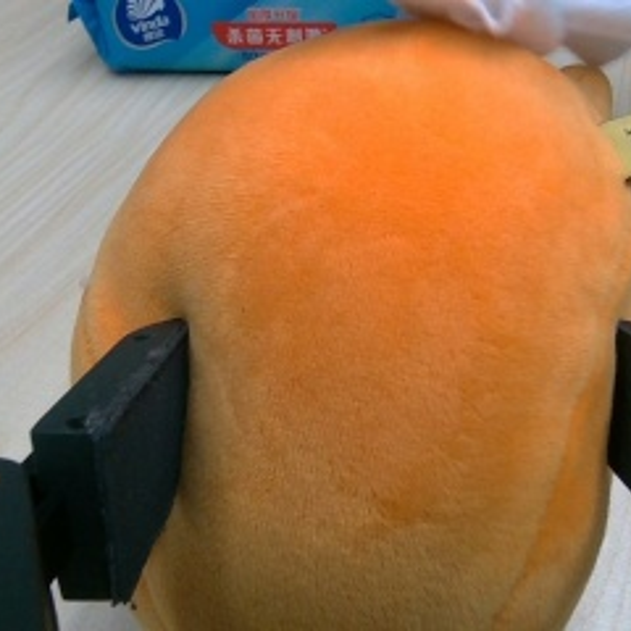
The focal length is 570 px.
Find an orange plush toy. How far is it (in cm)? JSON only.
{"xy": [377, 224], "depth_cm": 7.8}
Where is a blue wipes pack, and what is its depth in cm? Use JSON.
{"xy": [193, 35], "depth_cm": 28.3}
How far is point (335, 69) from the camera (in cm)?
8.9
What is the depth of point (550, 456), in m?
0.076
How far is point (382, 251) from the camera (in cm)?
7.7
